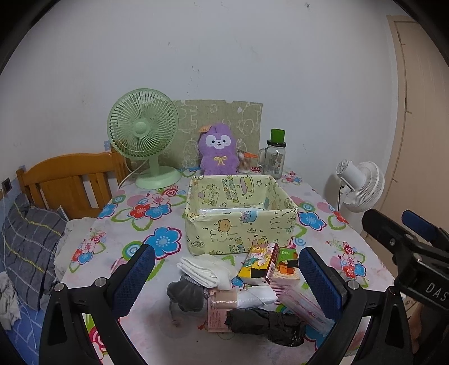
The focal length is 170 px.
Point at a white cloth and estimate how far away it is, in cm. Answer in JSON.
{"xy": [211, 271], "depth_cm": 21.1}
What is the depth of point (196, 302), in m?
0.206
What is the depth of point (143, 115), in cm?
39.4
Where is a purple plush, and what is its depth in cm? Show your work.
Position in the image: (217, 143)
Edges: (199, 151), (235, 147)
Apparent span = √((235 - 199)² + (151 - 147)²) = 36 px
Actual span ≈ 13.2 cm
Distance from the camera = focal length × actual span / apparent span = 170 × 13.2 / 36 = 62.3 cm
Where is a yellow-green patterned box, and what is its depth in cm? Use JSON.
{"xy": [264, 217], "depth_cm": 27.8}
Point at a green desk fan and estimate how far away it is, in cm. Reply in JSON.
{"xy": [142, 121], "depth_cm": 39.4}
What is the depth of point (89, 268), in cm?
24.2
